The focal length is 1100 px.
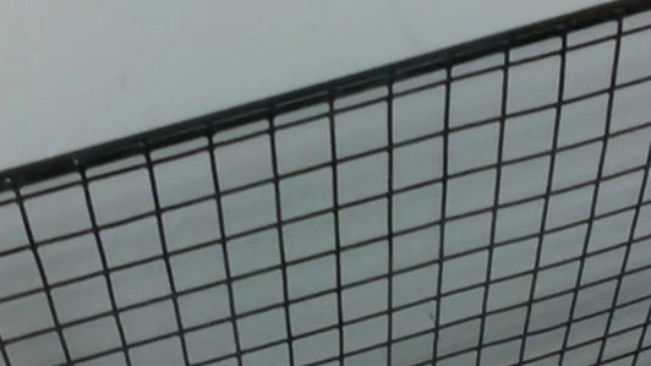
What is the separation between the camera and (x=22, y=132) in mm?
227

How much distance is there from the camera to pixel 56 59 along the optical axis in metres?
0.22

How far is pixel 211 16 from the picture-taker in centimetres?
22.7

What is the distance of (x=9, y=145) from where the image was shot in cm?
22.8

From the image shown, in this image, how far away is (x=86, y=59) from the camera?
0.730ft

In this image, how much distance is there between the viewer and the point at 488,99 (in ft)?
0.91
